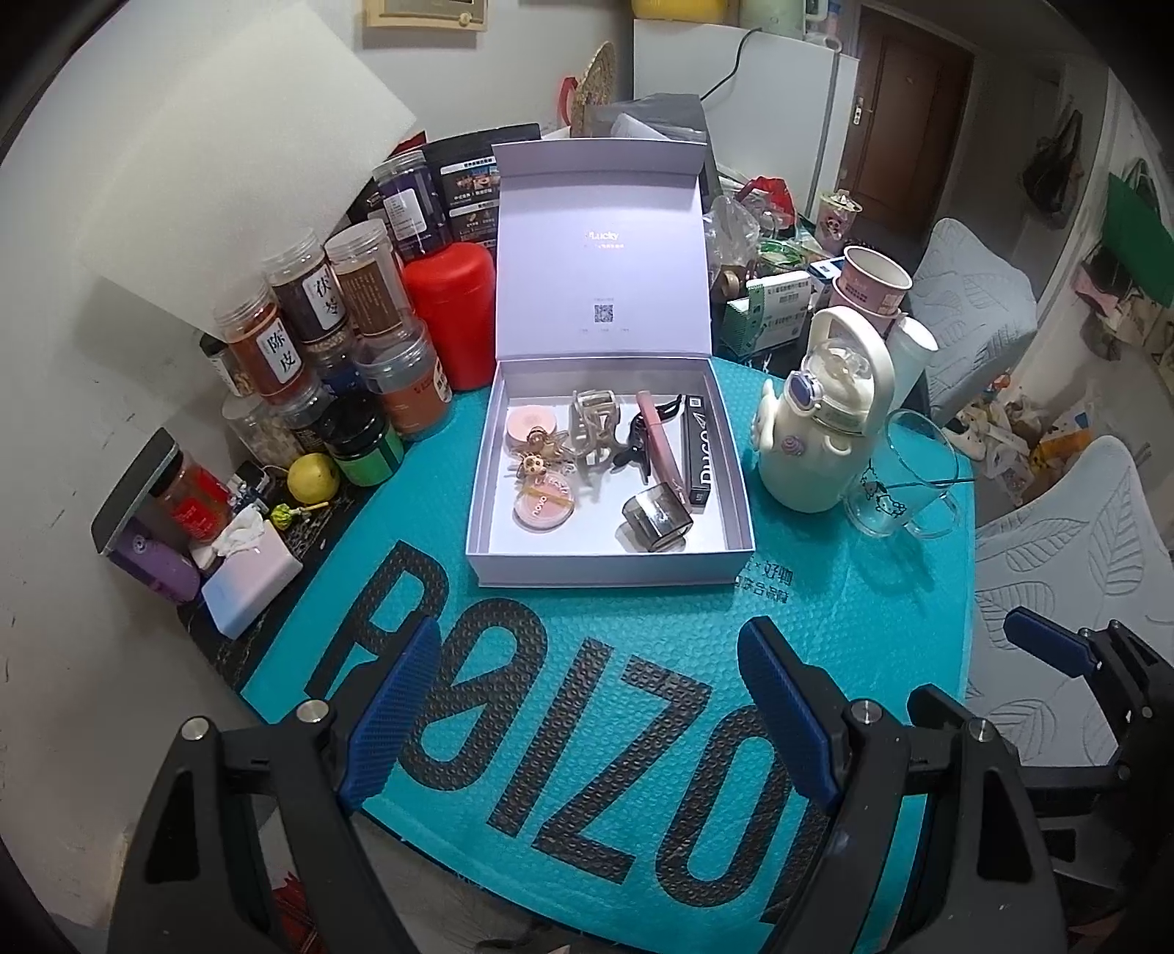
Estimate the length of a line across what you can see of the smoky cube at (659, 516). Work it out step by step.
Real span ≈ 4.8 cm
Endpoints: (633, 531), (682, 503)
Span in the image = sqrt((682 - 633)^2 + (531 - 503)^2) = 56 px
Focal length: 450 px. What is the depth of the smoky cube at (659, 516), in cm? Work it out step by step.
Distance = focal length * real span / span in the image = 450 * 4.8 / 56 = 38.6 cm
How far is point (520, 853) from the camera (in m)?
0.252
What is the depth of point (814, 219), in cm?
83.0
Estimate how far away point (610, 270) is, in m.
0.427
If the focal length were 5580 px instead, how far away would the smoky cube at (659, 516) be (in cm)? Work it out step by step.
Distance = focal length * real span / span in the image = 5580 * 4.8 / 56 = 478.3 cm
